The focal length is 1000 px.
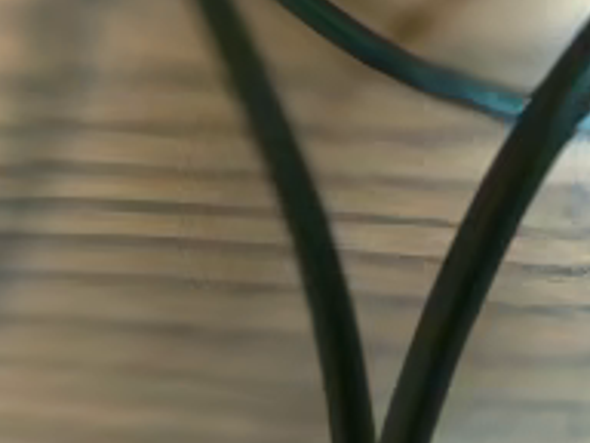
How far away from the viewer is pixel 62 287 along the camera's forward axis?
19.1cm

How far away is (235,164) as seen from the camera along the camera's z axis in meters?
0.18

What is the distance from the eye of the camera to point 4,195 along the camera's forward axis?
19.1 cm

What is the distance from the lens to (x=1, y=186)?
0.19 metres

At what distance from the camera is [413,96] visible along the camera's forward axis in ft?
0.55

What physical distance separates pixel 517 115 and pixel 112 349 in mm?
87

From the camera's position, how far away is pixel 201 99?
0.18 m

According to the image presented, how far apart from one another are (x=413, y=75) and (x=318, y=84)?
1.6cm

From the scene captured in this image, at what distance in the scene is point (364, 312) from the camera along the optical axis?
177 millimetres

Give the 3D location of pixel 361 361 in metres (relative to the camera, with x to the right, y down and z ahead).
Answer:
(0.012, 0.025, 0.178)

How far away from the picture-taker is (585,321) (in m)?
0.17

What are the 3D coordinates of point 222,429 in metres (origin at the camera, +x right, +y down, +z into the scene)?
(-0.013, 0.039, 0.188)

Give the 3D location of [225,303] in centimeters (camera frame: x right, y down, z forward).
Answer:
(-1.2, 1.5, 18.3)

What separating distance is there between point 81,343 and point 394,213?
6.6 cm

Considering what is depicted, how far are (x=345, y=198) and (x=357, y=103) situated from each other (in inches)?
0.65

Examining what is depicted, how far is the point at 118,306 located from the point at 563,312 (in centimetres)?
8.2

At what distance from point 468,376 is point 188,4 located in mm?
81

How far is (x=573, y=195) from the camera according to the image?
163 millimetres
